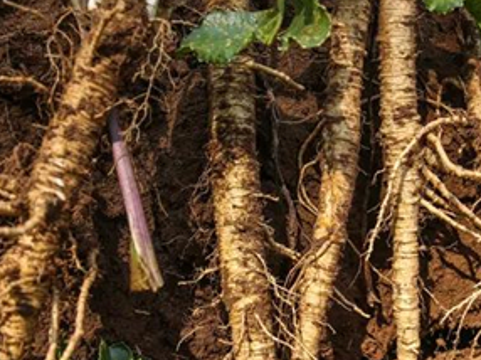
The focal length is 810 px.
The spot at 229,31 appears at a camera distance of 478 mm.
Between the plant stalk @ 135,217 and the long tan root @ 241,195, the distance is 67 mm.
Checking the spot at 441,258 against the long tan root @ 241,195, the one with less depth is the long tan root @ 241,195.
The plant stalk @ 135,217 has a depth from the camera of 465 mm.
